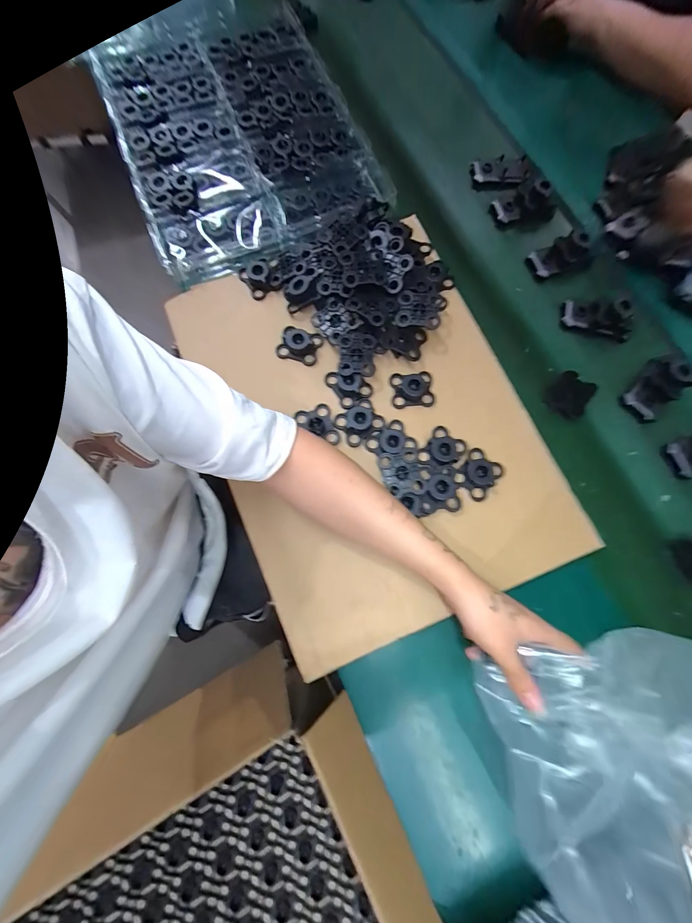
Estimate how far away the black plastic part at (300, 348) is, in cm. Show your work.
Edge pixels: (282, 333), (323, 344)
True size ≈ 5.9 cm
Size in the image = √((323 - 282)² + (344 - 333)²) = 42 px
Focal length ≈ 310 px
Distance from the camera = focal length · true size / size in the image = 310 · 5.9 / 42 = 43.5 cm
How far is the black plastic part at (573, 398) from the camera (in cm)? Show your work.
Edge pixels: (547, 384), (586, 407)
True size ≈ 6.3 cm
Size in the image = √((586 - 547)² + (407 - 384)²) = 45 px
Distance from the camera = focal length · true size / size in the image = 310 · 6.3 / 45 = 43.4 cm
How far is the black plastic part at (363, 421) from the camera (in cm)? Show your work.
Edge pixels: (353, 403), (379, 439)
True size ≈ 5.8 cm
Size in the image = √((379 - 353)² + (439 - 403)²) = 44 px
Distance from the camera = focal length · true size / size in the image = 310 · 5.8 / 44 = 40.9 cm
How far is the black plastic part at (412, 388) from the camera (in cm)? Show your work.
Edge pixels: (389, 384), (432, 384)
True size ≈ 5.7 cm
Size in the image = 432 - 389 = 43 px
Distance from the camera = focal length · true size / size in the image = 310 · 5.7 / 43 = 41.1 cm
